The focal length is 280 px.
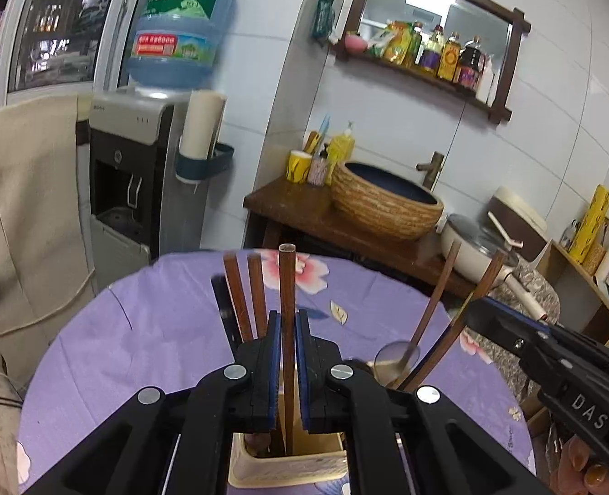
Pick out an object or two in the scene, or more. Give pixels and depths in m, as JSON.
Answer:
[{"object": "cream holder", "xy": [290, 464], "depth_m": 0.135}]

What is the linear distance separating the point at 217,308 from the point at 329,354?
1.126ft

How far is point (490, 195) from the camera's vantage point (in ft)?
3.275

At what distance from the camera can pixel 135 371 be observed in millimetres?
267

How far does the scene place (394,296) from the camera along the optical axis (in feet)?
1.855

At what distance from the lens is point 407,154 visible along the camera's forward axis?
104.3cm

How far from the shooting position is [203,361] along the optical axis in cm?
31.8

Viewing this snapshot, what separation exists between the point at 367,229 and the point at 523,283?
1.777ft

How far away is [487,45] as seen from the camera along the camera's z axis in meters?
0.721

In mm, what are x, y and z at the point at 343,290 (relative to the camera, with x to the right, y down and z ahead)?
(76, 84, 540)

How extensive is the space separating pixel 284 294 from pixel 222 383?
5.4 centimetres

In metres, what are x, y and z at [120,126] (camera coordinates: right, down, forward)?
(-0.472, -0.313, 0.557)

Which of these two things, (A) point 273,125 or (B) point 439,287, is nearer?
(B) point 439,287

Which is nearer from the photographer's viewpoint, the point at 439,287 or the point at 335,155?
the point at 439,287

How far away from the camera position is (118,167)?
24.79 inches

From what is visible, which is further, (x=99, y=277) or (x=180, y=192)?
(x=99, y=277)

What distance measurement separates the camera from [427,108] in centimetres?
94.1

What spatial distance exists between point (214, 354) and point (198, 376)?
41 millimetres
